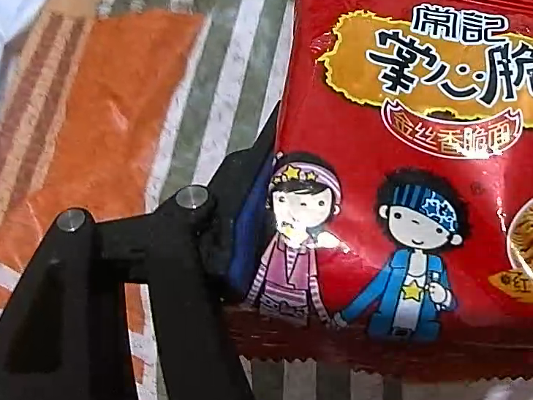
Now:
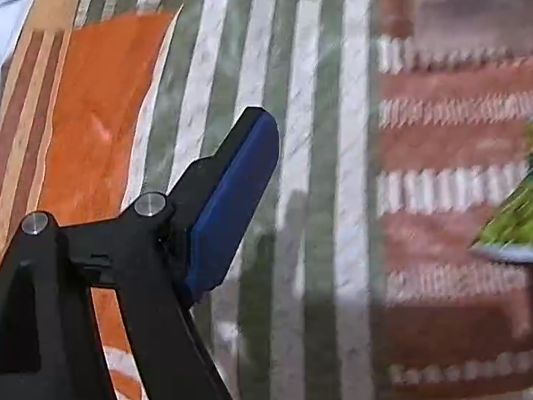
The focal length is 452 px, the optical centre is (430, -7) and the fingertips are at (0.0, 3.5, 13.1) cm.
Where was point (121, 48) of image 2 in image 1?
[147, 42]
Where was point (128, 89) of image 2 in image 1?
[152, 81]
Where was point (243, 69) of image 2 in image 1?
[272, 73]
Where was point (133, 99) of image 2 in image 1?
[158, 91]
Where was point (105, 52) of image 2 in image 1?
[129, 43]
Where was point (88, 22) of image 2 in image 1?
[114, 12]
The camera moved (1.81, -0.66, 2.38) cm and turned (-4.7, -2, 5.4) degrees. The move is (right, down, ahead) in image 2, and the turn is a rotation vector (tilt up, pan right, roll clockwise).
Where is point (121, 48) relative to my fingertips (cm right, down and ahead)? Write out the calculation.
In image 1: (147, 42)
Lens distortion: too large to triangulate
Depth ≈ 20.0 cm
Right of the camera ≈ -16.6 cm
Down from the camera ≈ 3.0 cm
From the fingertips = (right, down, depth) - fingertips = (-16.6, 3.0, 20.0) - (0.0, 3.5, 13.1) = (-16.6, -0.5, 6.9) cm
Between the fingers? no
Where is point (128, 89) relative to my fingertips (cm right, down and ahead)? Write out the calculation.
In image 1: (152, 81)
Lens distortion: too large to triangulate
Depth ≈ 19.0 cm
Right of the camera ≈ -15.5 cm
Down from the camera ≈ 4.9 cm
From the fingertips = (right, down, depth) - fingertips = (-15.5, 4.9, 19.0) - (0.0, 3.5, 13.1) = (-15.5, 1.4, 5.9) cm
Between the fingers? no
